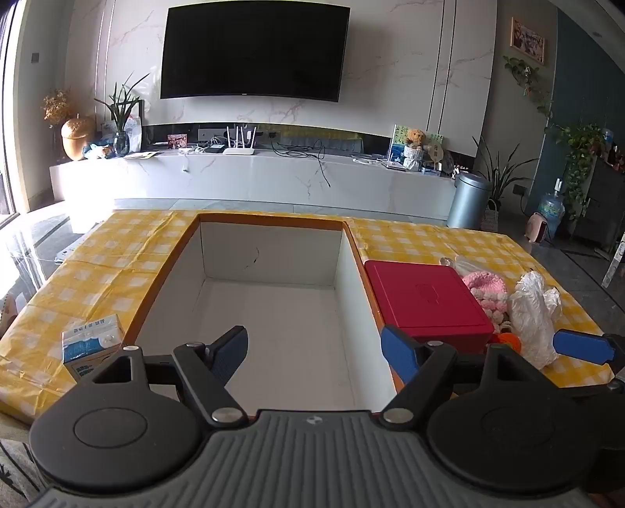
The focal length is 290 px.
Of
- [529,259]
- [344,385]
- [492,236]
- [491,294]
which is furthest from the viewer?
[492,236]

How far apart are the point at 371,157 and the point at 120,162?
68.92 inches

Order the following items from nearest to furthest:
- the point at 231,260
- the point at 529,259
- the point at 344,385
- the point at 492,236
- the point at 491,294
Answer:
the point at 344,385 → the point at 491,294 → the point at 231,260 → the point at 529,259 → the point at 492,236

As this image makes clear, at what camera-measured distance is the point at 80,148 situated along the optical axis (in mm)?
1519

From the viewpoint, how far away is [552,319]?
389mm

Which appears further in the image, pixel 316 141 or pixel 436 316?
pixel 316 141

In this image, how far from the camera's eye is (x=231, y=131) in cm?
178.2

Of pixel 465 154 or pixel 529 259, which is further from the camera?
pixel 465 154

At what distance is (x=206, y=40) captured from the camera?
1.36 meters

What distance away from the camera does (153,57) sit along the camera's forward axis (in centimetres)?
143.7

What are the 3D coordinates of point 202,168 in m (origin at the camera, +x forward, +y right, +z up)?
(1.679, -0.701, 0.581)

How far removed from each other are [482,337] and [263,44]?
189.4cm

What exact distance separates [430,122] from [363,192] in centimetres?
77.2

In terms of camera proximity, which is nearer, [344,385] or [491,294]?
[344,385]

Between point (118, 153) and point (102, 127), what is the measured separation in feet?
1.23

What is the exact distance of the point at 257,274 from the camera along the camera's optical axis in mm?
439

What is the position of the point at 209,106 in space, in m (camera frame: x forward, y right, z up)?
(1.701, -0.709, 1.046)

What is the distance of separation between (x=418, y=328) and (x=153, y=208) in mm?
1821

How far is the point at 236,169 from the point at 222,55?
776 mm

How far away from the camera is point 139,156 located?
1.60 meters

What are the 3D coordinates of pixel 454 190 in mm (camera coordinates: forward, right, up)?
(1869, 1001, 500)

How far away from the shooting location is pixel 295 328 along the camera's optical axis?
0.38 m

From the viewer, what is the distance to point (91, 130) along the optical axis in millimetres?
1551
